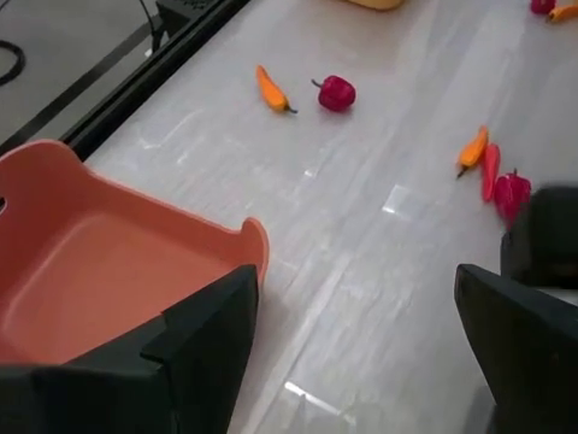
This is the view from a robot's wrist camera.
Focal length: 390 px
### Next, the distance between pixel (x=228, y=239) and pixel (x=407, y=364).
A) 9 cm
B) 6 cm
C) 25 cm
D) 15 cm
D

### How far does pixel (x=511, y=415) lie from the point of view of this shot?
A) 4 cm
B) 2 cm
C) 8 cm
C

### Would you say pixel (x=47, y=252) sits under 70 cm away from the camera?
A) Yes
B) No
A

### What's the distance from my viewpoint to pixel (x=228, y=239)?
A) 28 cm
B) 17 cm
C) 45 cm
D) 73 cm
A

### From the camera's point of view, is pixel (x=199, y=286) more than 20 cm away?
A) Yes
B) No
A

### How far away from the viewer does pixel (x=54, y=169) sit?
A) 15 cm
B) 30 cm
B

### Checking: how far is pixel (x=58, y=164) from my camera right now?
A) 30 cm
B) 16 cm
A

